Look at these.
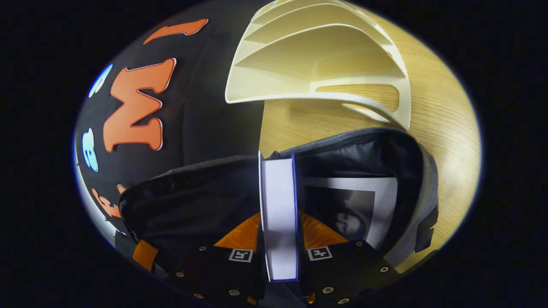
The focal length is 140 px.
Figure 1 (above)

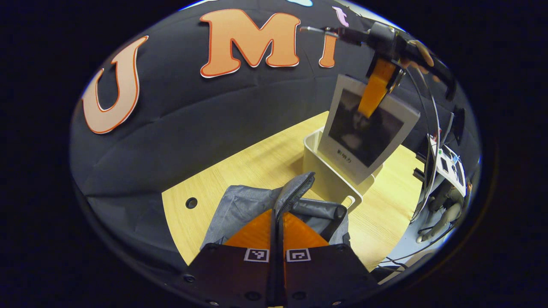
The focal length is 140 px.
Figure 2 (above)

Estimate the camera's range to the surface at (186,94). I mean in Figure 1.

36.6 cm

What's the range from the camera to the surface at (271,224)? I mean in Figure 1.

11.6 cm

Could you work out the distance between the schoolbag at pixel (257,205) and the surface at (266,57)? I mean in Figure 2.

55.7 cm

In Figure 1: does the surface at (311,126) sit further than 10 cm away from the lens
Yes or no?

yes

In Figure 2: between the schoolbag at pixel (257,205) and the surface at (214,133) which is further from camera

the surface at (214,133)

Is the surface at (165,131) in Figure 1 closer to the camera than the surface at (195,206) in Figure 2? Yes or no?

yes

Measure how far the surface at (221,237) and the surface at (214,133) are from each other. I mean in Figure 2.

39.9 cm

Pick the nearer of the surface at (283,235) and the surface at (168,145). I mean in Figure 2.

the surface at (283,235)

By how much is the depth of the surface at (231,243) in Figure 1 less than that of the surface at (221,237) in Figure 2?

23.6 cm

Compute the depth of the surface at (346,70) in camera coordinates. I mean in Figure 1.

16.2 cm

